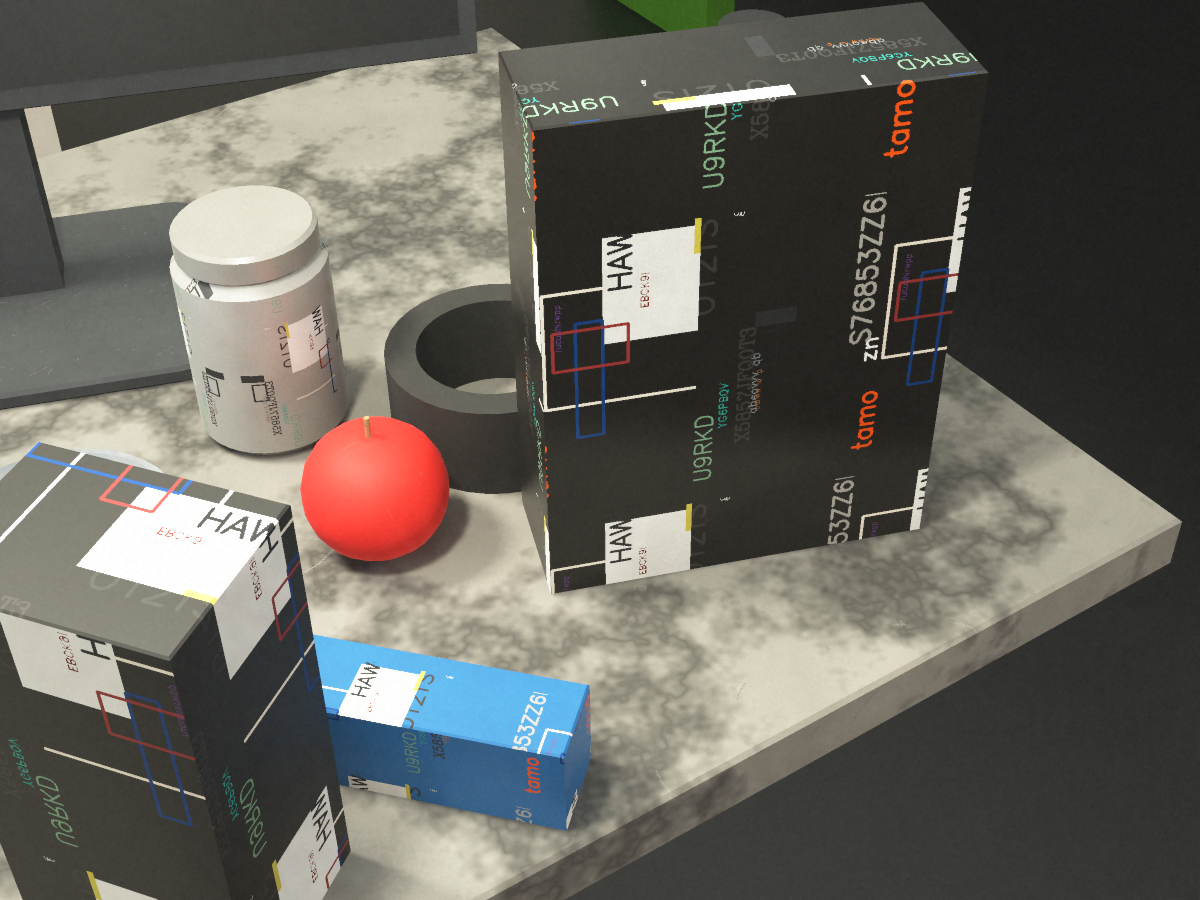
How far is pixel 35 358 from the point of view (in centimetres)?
84.7

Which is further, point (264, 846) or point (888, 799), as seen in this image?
point (888, 799)

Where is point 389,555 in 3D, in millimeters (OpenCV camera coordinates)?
(-92, 46, 721)

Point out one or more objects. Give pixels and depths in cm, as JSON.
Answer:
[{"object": "jar", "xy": [259, 318], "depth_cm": 74.3}]

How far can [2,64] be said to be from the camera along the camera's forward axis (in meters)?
0.80

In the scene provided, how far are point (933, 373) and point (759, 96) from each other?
16.2 centimetres

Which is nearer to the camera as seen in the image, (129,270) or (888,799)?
(129,270)

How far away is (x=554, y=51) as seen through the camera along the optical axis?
62.4 cm

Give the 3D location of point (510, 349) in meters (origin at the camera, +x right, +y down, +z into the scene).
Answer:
(-0.045, -0.051, 0.834)

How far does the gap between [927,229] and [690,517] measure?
16.1 cm

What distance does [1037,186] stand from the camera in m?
2.65

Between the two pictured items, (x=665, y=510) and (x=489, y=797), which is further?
(x=665, y=510)

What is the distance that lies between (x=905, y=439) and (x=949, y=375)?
14.1 cm

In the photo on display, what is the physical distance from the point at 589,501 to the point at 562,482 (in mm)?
17

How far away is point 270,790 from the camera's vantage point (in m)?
0.54

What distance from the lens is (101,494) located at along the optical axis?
512mm

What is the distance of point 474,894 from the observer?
0.60m

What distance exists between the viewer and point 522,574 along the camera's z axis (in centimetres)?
73.4
